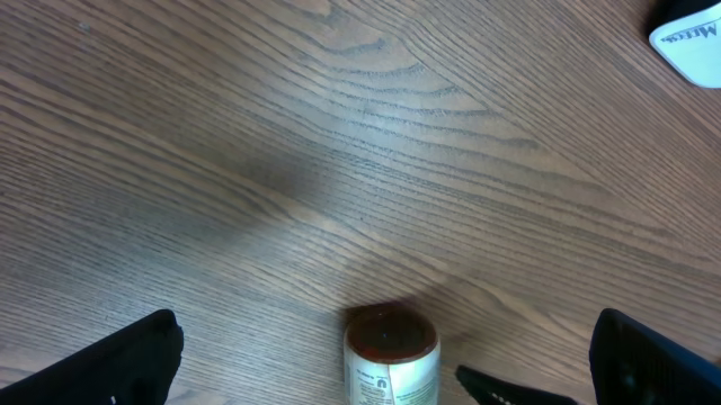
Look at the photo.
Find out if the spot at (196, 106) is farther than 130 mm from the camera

yes

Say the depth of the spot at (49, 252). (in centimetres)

22.2 cm

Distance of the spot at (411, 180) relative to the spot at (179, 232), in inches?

6.4 in

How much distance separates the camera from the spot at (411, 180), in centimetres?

26.9 cm

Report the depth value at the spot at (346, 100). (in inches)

9.6 in

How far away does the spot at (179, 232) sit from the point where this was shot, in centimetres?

23.8 cm

